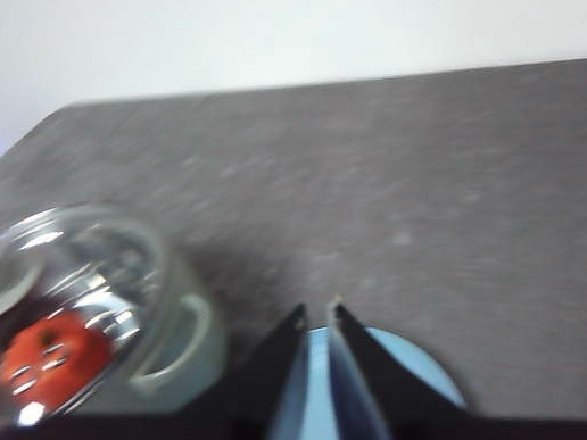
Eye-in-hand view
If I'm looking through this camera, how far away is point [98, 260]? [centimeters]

50 cm.

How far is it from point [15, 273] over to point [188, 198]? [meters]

It's about 0.32 m.

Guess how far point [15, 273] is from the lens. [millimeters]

Roughly 380 mm.

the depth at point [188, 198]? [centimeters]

Somewhere near 69 cm.

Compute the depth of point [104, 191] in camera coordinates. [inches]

The camera is 30 in from point [104, 191].

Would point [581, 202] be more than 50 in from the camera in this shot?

no

